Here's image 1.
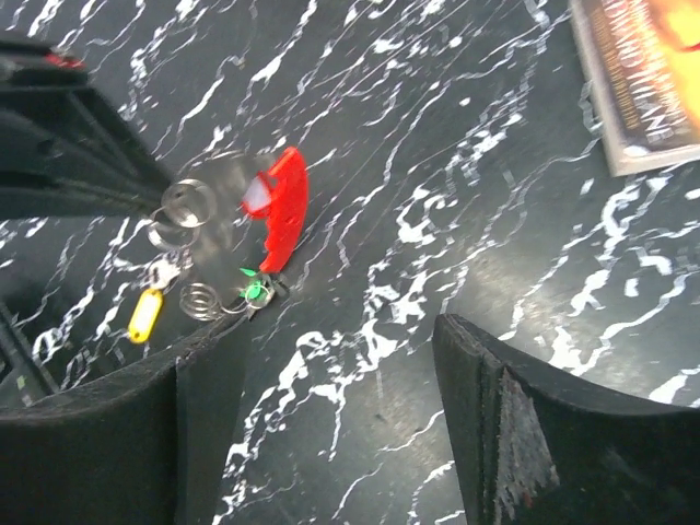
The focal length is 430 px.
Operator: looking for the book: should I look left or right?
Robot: right
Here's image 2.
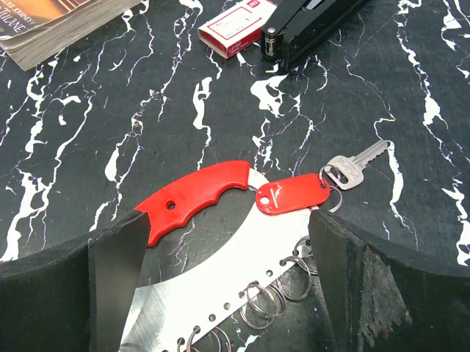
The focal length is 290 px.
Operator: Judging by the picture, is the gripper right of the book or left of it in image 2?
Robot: right
